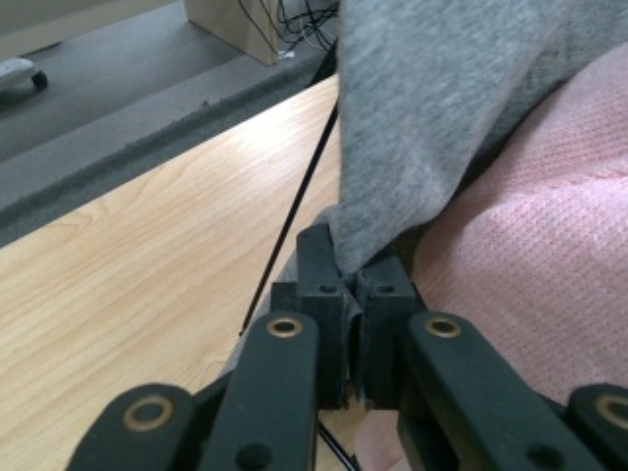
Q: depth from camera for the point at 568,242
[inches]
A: 4.0 inches
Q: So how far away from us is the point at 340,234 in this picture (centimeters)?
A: 9.2 centimeters
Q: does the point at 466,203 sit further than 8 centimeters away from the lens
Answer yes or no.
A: yes
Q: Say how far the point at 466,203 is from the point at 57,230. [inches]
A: 11.9 inches
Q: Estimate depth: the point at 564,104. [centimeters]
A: 11.0 centimeters
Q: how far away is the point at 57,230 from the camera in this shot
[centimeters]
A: 31.1 centimeters
